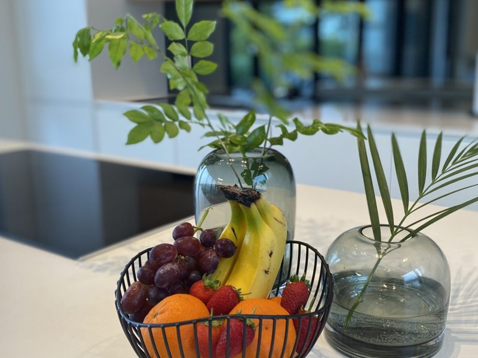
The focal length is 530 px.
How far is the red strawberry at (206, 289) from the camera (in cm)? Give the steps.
Edge pixels: (210, 275), (194, 296)
Real span ≈ 2.8 cm
Apparent span = √((210 - 194)² + (296 - 275)²) = 26 px
Distance from the camera = focal length · real span / apparent span = 530 · 2.8 / 26 = 57.1 cm
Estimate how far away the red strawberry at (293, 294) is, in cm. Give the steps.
Edge pixels: (294, 275), (294, 314)
Real span ≈ 4.1 cm
Apparent span = 314 - 275 = 39 px
Distance from the camera = focal length · real span / apparent span = 530 · 4.1 / 39 = 55.7 cm
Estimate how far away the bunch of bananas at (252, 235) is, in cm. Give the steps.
Edge pixels: (252, 188), (253, 298)
Real span ≈ 12.4 cm
Apparent span = √((253 - 252)² + (298 - 188)²) = 110 px
Distance from the camera = focal length · real span / apparent span = 530 · 12.4 / 110 = 59.7 cm
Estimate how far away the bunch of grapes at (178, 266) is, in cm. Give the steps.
Edge pixels: (123, 313), (215, 231)
Real span ≈ 13.0 cm
Apparent span = √((215 - 123)² + (313 - 231)²) = 123 px
Distance from the camera = focal length · real span / apparent span = 530 · 13.0 / 123 = 56.0 cm
